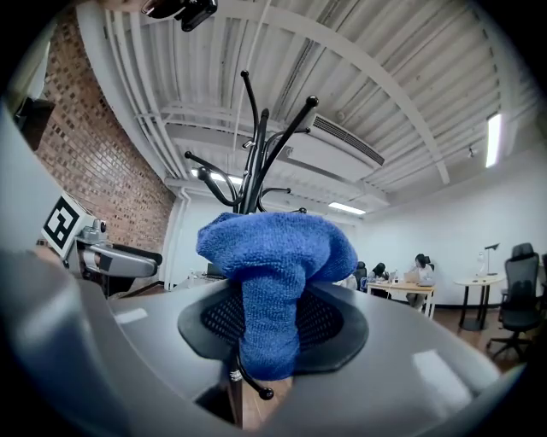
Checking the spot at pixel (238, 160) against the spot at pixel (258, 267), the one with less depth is the spot at pixel (258, 267).
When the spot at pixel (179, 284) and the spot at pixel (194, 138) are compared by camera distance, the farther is the spot at pixel (194, 138).
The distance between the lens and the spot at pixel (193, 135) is one hundred fifty-nine centimetres.
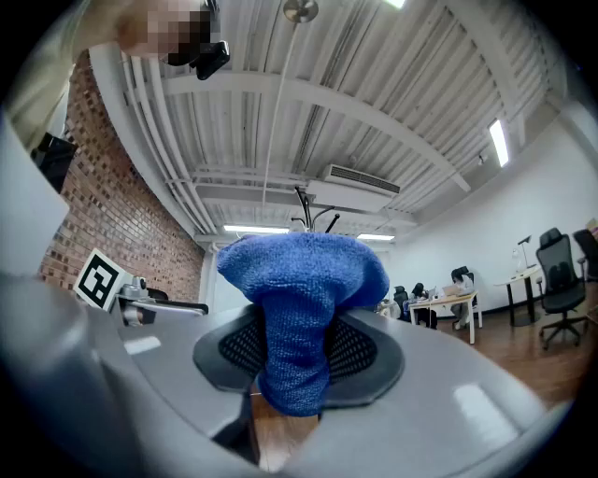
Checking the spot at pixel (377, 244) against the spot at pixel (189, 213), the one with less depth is the spot at pixel (189, 213).
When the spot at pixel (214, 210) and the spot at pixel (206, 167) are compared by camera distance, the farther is the spot at pixel (214, 210).
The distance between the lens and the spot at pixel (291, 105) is one hundred eighteen centimetres.
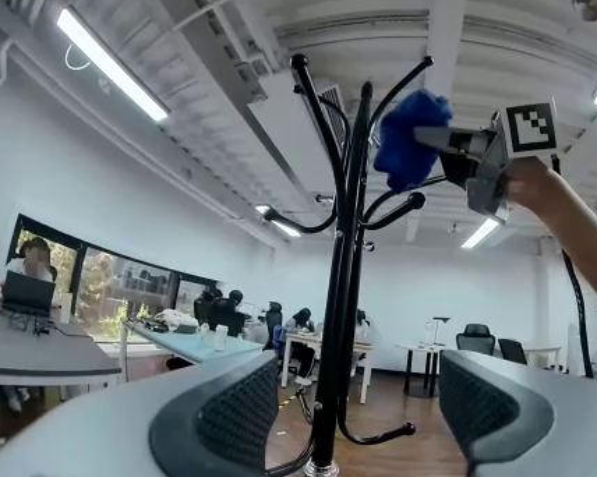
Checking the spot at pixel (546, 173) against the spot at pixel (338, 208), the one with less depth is the spot at pixel (546, 173).
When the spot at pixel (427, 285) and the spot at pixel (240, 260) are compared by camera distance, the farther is the spot at pixel (240, 260).
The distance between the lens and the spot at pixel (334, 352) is twenty-five centimetres.
